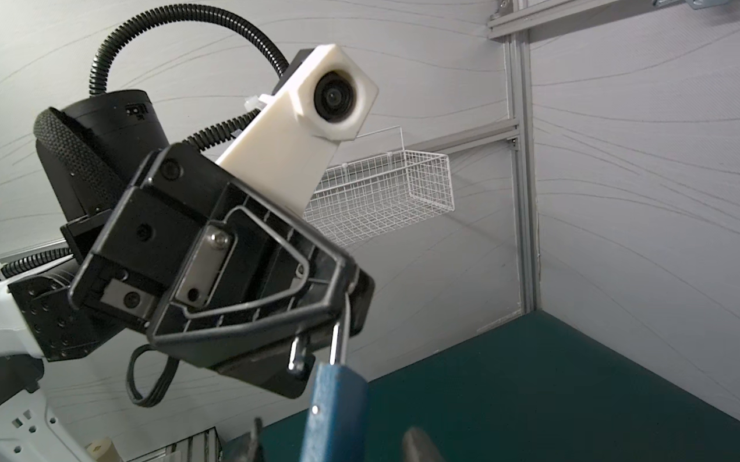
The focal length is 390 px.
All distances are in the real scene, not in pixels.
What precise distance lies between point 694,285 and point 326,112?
0.671 metres

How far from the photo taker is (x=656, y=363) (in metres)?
0.712

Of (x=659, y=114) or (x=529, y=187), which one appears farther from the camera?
(x=529, y=187)

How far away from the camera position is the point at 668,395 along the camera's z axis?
2.171 ft

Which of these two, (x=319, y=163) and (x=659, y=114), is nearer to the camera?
(x=319, y=163)

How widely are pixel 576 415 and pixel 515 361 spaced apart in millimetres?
145

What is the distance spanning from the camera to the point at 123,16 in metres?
0.538

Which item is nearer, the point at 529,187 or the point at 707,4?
the point at 707,4

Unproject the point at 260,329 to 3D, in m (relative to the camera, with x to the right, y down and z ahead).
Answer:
(-0.032, 0.027, 0.111)

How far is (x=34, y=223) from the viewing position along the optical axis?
1.792ft

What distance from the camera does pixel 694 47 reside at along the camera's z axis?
21.15 inches

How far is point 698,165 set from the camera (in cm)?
57.3

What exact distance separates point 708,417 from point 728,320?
5.49 inches

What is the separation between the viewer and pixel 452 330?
34.77 inches

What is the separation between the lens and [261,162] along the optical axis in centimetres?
16.9

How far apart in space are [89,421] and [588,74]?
1.008 m

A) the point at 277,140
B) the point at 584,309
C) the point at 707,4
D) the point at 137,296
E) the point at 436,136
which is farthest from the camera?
the point at 584,309

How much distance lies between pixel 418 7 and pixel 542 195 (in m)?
0.426

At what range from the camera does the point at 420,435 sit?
3.56 inches

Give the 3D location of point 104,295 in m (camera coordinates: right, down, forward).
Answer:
(-0.098, 0.023, 0.137)

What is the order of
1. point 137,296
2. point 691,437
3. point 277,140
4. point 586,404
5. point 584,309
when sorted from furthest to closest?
point 584,309 → point 586,404 → point 691,437 → point 277,140 → point 137,296

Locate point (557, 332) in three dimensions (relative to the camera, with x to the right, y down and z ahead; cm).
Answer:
(37.9, 19.5, 84.8)

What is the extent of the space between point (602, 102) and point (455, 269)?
0.379 metres
